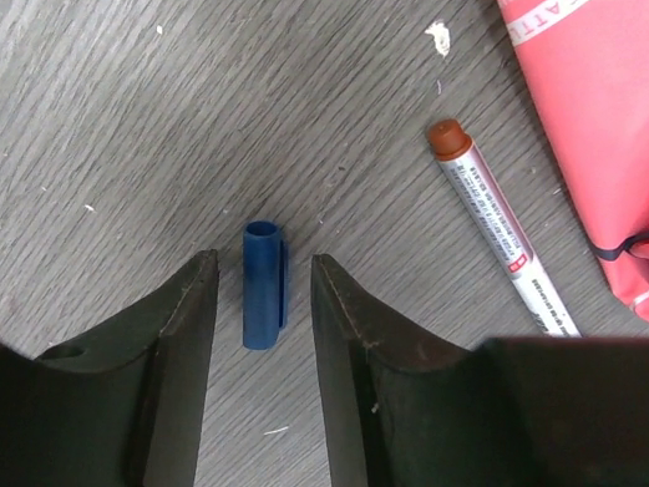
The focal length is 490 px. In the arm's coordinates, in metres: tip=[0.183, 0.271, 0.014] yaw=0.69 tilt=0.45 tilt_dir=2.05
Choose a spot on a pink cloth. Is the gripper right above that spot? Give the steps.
Pink cloth: at (596, 11)
Spot straight below the gripper: (262, 262)
Offset right in the picture ≈ 0.068 m
Offset up in the picture ≈ 0.074 m
Picture right, in the arm's axes = (cos(yaw), sin(yaw)) = (cos(0.69), sin(0.69)) = (0.771, 0.637)
Picture up, in the arm's axes = (-sin(yaw), cos(yaw)) = (-0.637, 0.771)
Move = offset right · picture right + offset up · picture up = 0.068 · (0.771, 0.637) + 0.074 · (-0.637, 0.771) = (0.005, 0.100) m
Target = tip + move = (0.183, 0.271) + (0.005, 0.100) = (0.188, 0.371) m
Distance to move = √(0.005² + 0.100²) = 0.100 m
Lined up (within 0.02 m)? 0.100 ≥ 0.02, so no
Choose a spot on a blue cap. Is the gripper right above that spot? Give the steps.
Blue cap: at (263, 300)
Spot straight below the gripper: (262, 262)
Offset right in the picture ≈ 0.000 m
Offset up in the picture ≈ -0.010 m
Picture right, in the arm's axes = (cos(yaw), sin(yaw)) = (cos(0.69), sin(0.69)) = (0.771, 0.637)
Picture up, in the arm's axes = (-sin(yaw), cos(yaw)) = (-0.637, 0.771)
Move = offset right · picture right + offset up · picture up = 0.000 · (0.771, 0.637) + (-0.010) · (-0.637, 0.771) = (0.006, -0.008) m
Target = tip + move = (0.183, 0.271) + (0.006, -0.008) = (0.189, 0.263) m
Distance to move = √(0.006² + (-0.008)²) = 0.010 m
Lined up (within 0.02 m)? 0.010 < 0.02, so yes
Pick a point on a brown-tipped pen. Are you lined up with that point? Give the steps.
Brown-tipped pen: at (497, 233)
Spot straight below the gripper: (262, 262)
Offset right in the picture ≈ 0.069 m
Offset up in the picture ≈ 0.011 m
Picture right, in the arm's axes = (cos(yaw), sin(yaw)) = (cos(0.69), sin(0.69)) = (0.771, 0.637)
Picture up, in the arm's axes = (-sin(yaw), cos(yaw)) = (-0.637, 0.771)
Move = offset right · picture right + offset up · picture up = 0.069 · (0.771, 0.637) + 0.011 · (-0.637, 0.771) = (0.046, 0.052) m
Target = tip + move = (0.183, 0.271) + (0.046, 0.052) = (0.229, 0.323) m
Distance to move = √(0.046² + 0.052²) = 0.069 m
Lined up (within 0.02 m)? 0.069 ≥ 0.02, so no
